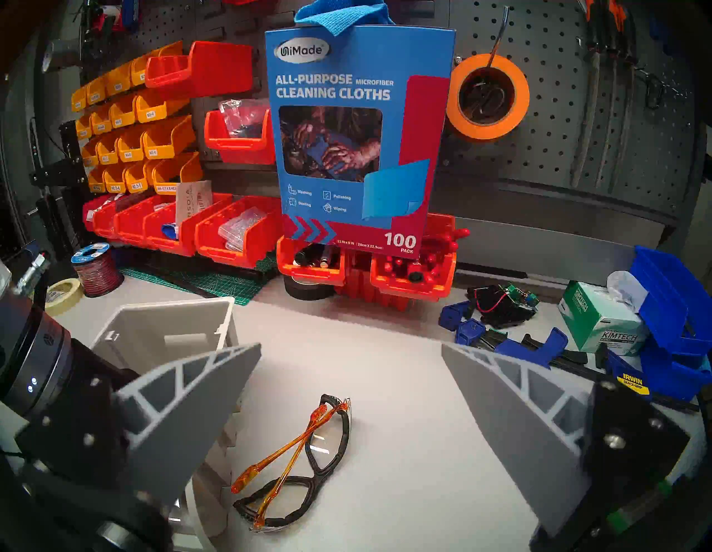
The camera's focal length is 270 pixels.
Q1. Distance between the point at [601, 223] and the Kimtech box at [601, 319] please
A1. ~170 mm

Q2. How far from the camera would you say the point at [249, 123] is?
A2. ~375 mm

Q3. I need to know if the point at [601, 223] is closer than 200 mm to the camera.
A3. nope

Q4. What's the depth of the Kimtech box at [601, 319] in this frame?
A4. ~348 mm

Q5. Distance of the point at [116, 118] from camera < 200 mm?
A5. nope

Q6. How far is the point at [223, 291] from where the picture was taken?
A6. ~526 mm

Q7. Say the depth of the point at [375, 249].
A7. ~338 mm

